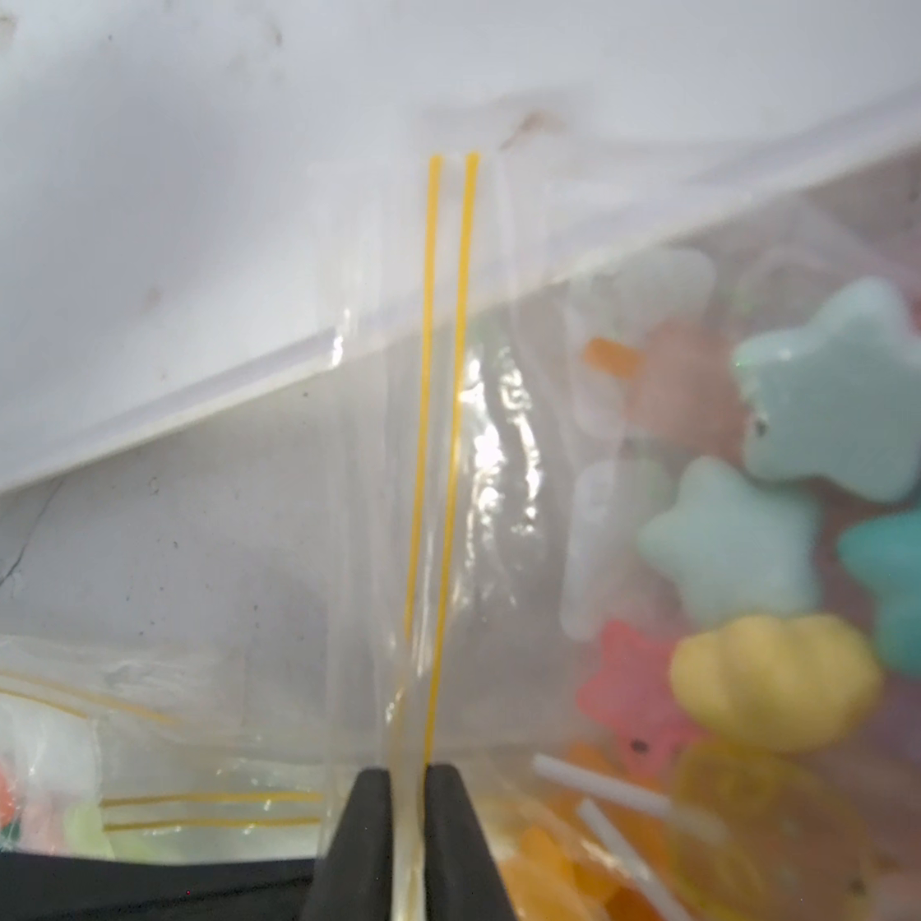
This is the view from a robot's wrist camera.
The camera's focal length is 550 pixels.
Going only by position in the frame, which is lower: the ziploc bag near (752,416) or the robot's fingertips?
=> the robot's fingertips
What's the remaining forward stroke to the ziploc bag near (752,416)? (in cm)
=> 1.8
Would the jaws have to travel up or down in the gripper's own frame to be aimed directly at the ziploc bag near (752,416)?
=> up
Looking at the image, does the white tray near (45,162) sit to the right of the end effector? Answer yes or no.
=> no
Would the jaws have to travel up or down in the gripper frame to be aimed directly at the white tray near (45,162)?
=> up
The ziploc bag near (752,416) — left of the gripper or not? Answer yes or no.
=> no
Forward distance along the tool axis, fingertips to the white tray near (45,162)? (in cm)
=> 11.4
